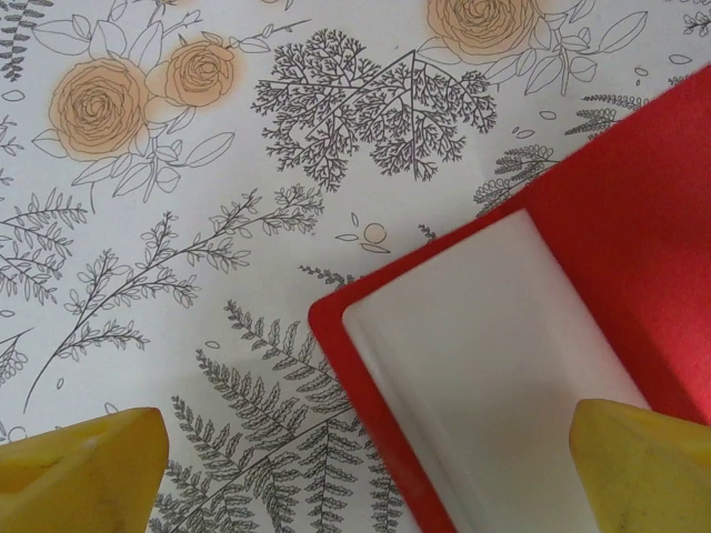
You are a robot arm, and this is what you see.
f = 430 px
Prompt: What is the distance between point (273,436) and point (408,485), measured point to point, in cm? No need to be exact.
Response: 5

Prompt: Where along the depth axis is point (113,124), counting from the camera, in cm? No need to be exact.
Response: 16

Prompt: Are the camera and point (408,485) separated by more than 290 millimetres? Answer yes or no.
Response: No

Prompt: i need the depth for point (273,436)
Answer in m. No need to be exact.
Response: 0.15

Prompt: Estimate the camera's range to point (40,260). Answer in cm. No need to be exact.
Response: 16

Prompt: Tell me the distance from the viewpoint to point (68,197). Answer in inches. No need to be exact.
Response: 6

